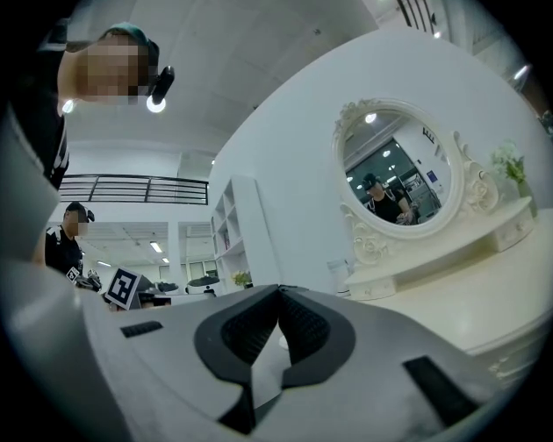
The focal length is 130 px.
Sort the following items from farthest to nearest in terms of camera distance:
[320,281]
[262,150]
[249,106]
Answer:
[249,106] > [262,150] > [320,281]

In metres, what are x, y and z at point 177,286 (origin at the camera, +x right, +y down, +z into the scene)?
(-1.494, 0.994, 1.623)

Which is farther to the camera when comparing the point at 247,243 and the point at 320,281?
the point at 247,243

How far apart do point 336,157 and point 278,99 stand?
105.9cm

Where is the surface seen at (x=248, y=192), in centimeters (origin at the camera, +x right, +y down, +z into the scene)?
(-26.5, -27.3, 123.4)

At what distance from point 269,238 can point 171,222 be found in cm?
268.4

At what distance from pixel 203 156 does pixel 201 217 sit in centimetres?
296.6

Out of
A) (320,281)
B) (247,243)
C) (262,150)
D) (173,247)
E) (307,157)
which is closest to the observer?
(320,281)

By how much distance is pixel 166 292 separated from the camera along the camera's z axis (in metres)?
1.409

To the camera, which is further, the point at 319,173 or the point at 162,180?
the point at 162,180

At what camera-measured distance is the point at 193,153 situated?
13.646 feet

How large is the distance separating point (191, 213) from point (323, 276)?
3.240 meters

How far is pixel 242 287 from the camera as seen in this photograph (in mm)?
1219

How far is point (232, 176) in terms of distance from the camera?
1208 millimetres

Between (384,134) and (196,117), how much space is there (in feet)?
17.768

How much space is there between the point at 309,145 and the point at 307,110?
0.304 m

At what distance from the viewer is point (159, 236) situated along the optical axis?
10.621 feet

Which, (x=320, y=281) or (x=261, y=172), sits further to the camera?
(x=261, y=172)

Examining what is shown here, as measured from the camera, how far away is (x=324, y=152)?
0.727m

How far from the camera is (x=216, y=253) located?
1.651m

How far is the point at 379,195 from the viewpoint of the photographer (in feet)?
1.622

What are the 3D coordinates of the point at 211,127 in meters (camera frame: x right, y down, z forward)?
(-2.351, -3.382, 3.929)

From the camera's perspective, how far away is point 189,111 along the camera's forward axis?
3.146m
